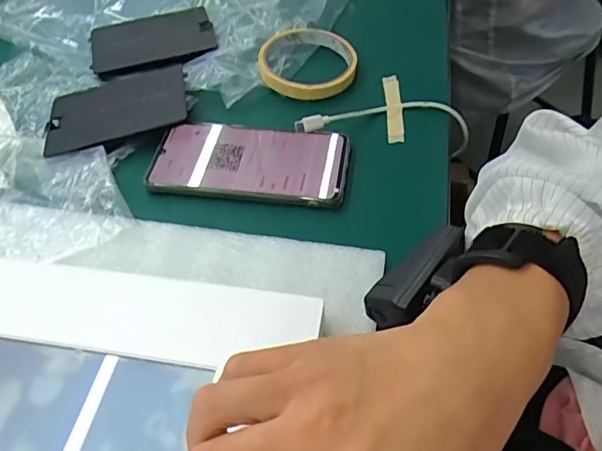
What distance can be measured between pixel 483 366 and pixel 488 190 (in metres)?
0.129

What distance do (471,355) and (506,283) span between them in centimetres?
4.7

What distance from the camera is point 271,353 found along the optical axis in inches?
8.08

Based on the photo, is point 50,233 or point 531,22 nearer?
point 50,233

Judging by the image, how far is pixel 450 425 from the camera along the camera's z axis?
6.99 inches

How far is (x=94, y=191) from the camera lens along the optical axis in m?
0.360

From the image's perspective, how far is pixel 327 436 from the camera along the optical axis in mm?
169

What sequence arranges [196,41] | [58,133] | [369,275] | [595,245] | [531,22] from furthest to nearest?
[531,22] > [196,41] > [58,133] > [369,275] > [595,245]

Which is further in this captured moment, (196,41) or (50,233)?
(196,41)

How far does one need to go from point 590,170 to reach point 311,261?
164 millimetres

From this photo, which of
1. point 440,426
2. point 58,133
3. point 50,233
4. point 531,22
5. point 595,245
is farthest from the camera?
point 531,22

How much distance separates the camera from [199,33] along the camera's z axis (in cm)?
49.8

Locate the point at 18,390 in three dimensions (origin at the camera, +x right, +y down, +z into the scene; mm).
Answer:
(-146, 85, 259)

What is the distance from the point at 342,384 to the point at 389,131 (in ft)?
0.872

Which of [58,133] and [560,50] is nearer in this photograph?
[58,133]

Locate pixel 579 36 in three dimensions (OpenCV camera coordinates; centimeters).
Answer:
(52.8, -35.8, 94.8)

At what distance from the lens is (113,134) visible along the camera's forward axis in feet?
1.325

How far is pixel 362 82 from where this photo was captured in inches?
17.67

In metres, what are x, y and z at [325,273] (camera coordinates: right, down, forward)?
(0.016, 0.030, 0.317)

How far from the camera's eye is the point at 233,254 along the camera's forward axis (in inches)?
12.95

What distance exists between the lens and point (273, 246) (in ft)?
1.085

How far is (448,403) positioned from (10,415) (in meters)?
0.214
